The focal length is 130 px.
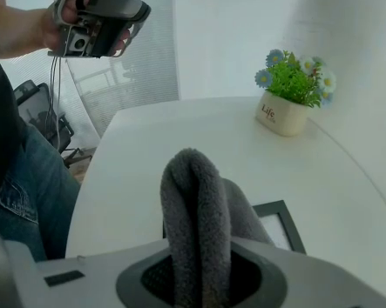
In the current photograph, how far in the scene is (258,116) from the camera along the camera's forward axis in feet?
1.012

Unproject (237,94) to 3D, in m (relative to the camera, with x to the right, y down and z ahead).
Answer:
(0.499, -0.699, 1.419)

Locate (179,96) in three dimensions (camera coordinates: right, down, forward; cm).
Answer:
(-16.0, -64.1, 143.9)

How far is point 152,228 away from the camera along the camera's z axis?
0.136 metres

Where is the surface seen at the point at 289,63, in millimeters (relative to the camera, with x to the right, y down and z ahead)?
(194, -195, 208)

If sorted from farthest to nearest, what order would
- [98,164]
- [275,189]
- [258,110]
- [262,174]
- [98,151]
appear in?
[258,110] > [98,151] > [98,164] > [262,174] > [275,189]

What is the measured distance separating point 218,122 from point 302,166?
205 millimetres

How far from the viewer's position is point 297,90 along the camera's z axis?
211 mm

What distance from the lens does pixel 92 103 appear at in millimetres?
1312

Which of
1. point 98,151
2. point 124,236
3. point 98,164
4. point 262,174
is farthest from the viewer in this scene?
point 98,151

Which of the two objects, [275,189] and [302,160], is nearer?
[275,189]

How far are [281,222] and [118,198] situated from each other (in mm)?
218

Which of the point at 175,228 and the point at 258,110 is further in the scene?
the point at 258,110

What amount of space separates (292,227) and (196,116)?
300 mm

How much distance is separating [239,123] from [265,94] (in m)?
0.094

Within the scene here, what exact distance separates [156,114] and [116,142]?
0.440 feet

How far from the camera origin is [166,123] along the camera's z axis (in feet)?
1.023

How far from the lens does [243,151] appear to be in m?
0.229

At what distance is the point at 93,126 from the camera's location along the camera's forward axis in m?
1.438

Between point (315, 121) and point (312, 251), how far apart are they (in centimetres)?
39.7

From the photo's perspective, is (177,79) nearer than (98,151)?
No

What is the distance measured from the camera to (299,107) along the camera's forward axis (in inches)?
8.62

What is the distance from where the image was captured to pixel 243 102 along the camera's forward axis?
0.409 meters
